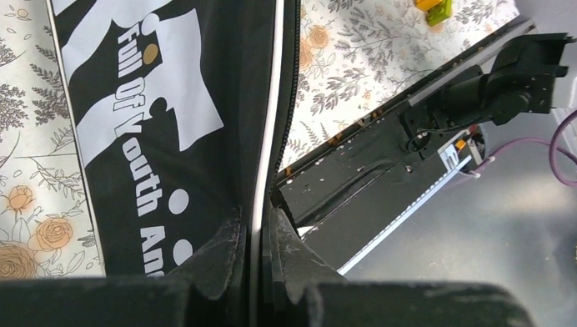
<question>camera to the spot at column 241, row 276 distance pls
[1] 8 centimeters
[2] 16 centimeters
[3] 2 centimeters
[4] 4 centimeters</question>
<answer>[1]</answer>
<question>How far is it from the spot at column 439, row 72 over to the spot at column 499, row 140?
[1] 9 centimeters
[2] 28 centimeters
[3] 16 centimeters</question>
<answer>[3]</answer>
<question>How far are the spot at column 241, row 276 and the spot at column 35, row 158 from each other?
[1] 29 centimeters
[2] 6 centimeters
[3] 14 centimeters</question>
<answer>[1]</answer>
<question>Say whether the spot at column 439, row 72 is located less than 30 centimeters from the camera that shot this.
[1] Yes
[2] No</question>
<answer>[2]</answer>
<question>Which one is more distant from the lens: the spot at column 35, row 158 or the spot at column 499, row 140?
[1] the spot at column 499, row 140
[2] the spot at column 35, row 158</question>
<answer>[1]</answer>
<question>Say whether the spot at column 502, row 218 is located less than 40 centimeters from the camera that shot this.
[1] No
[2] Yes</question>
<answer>[1]</answer>
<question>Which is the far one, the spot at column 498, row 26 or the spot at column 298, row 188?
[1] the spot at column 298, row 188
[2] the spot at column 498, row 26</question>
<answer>[2]</answer>
